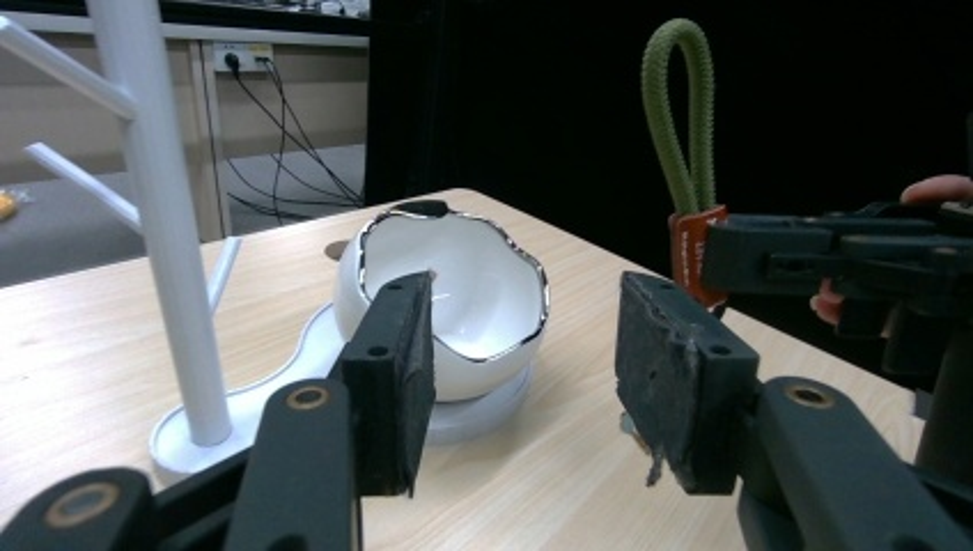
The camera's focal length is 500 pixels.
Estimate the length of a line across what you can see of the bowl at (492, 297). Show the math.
Real span ≈ 12.6 cm
Edges: (355, 237), (532, 357)
Apparent span = √((532 − 355)² + (357 − 237)²) = 214 px
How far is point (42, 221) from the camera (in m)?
1.760
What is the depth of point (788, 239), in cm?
17.4
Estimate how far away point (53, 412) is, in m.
0.287
